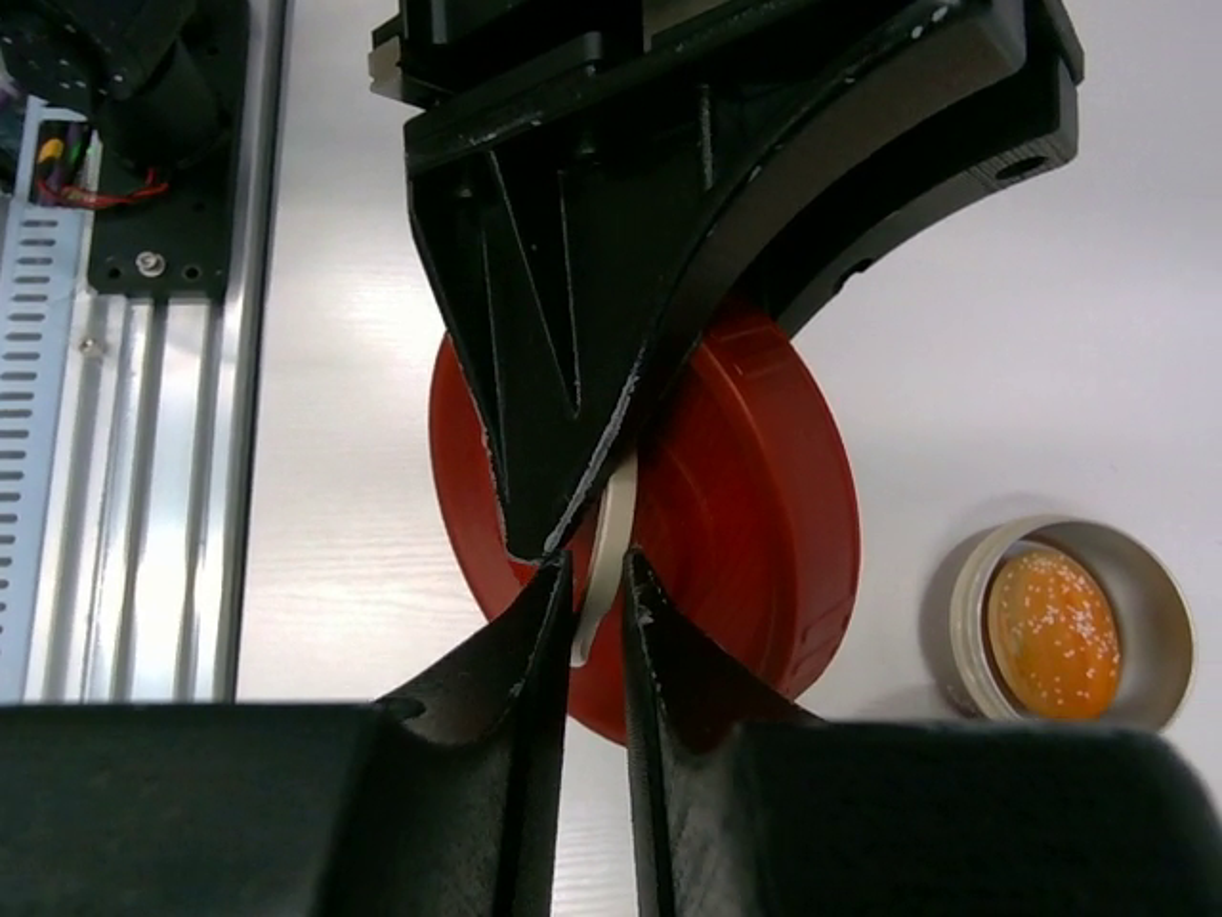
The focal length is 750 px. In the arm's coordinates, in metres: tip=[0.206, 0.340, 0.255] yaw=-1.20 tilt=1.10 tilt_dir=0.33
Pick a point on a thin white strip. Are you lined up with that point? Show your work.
Thin white strip: at (608, 545)
Spot straight below the gripper: (592, 566)
Gap right in the picture ≈ 0.002 m
Gap up in the picture ≈ 0.003 m
Picture right, in the arm's axes = (cos(yaw), sin(yaw)) = (cos(-1.20), sin(-1.20)) = (0.362, -0.932)
Picture up, in the arm's axes = (-sin(yaw), cos(yaw)) = (0.932, 0.362)
Move = gap right × picture right + gap up × picture up = 0.002 × (0.362, -0.932) + 0.003 × (0.932, 0.362) = (0.004, -0.001) m
New position = tip + move = (0.206, 0.340) + (0.004, -0.001) = (0.210, 0.339) m
Distance to move = √(0.004² + (-0.001)²) = 0.004 m
Lined up (within 0.02 m)? 0.004 < 0.02, so yes
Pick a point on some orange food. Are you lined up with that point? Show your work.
Orange food: at (1054, 633)
Spot straight below the gripper: (592, 566)
Gap right in the picture ≈ 0.234 m
Gap up in the picture ≈ -0.009 m
Picture right, in the arm's axes = (cos(yaw), sin(yaw)) = (cos(-1.20), sin(-1.20)) = (0.362, -0.932)
Picture up, in the arm's axes = (-sin(yaw), cos(yaw)) = (0.932, 0.362)
Move = gap right × picture right + gap up × picture up = 0.234 × (0.362, -0.932) + (-0.009) × (0.932, 0.362) = (0.076, -0.221) m
New position = tip + move = (0.206, 0.340) + (0.076, -0.221) = (0.282, 0.119) m
Distance to move = √(0.076² + (-0.221)²) = 0.234 m
Lined up (within 0.02 m)? 0.234 ≥ 0.02, so no
